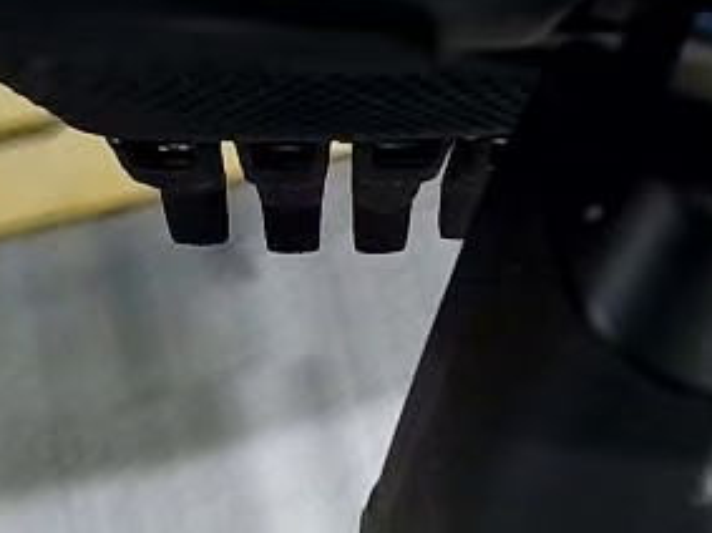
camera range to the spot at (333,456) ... 58.3 cm
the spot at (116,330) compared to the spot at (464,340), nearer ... The spot at (464,340)
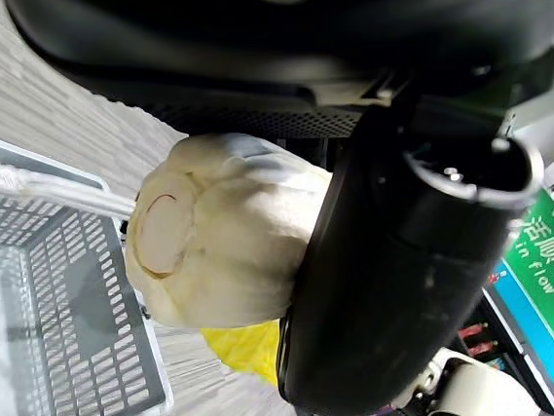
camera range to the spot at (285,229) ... 8.0 cm
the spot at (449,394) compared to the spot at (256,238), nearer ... The spot at (256,238)
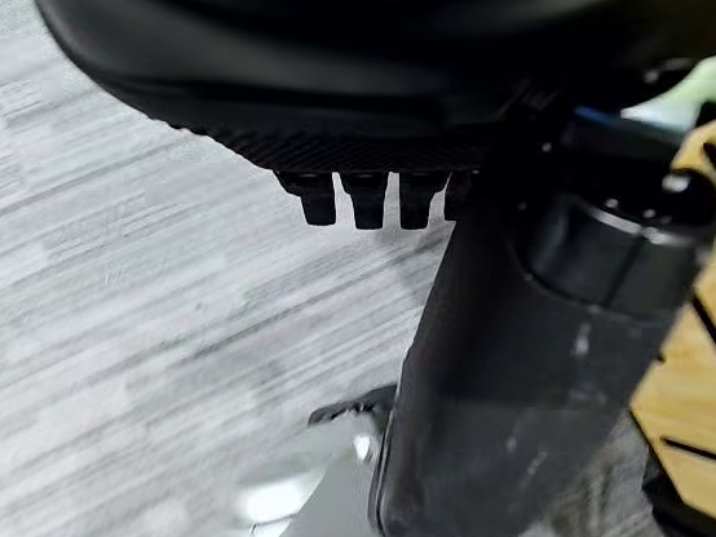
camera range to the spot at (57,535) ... 54.4 cm
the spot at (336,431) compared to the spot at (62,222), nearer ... The spot at (336,431)
